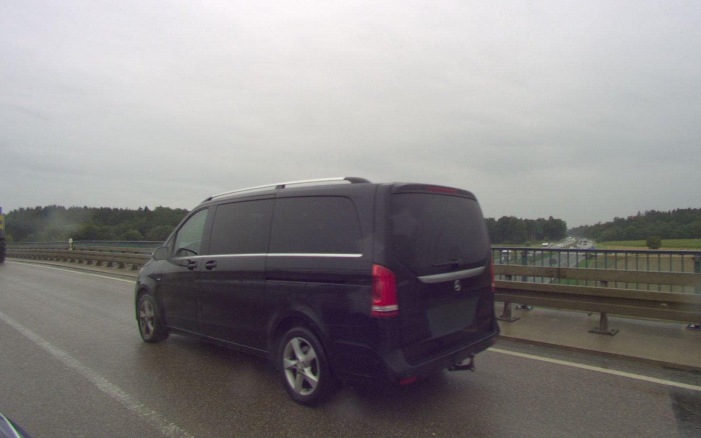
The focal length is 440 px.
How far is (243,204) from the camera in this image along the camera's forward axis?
4373 millimetres

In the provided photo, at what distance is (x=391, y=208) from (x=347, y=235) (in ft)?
1.55

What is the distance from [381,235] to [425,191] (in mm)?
425

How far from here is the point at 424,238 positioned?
2.79 metres

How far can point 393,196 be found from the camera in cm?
294

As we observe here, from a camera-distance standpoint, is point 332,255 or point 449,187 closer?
point 449,187

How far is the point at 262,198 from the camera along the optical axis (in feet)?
14.1

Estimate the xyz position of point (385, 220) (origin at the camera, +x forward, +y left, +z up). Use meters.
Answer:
(3.07, -0.25, -0.01)

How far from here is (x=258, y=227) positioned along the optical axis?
3.90 meters

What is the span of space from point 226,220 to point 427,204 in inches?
99.3

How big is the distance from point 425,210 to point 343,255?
82 cm

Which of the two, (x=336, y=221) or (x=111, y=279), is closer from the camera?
(x=336, y=221)

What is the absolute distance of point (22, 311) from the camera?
796 centimetres

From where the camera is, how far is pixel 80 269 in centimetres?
1740

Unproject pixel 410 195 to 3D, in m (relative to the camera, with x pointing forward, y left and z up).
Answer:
(2.94, -0.41, 0.15)

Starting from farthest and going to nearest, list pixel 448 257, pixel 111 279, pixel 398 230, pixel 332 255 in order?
pixel 111 279 > pixel 332 255 > pixel 398 230 > pixel 448 257

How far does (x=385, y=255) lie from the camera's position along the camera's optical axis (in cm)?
301

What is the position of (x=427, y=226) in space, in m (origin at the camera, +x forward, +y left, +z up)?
(2.73, -0.49, -0.05)

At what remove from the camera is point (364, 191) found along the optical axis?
2934 mm

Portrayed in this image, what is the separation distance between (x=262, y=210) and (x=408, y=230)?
1.63 meters

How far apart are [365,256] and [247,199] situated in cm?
183

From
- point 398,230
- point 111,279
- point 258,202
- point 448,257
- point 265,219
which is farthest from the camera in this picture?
point 111,279

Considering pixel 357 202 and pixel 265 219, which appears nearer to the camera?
pixel 357 202
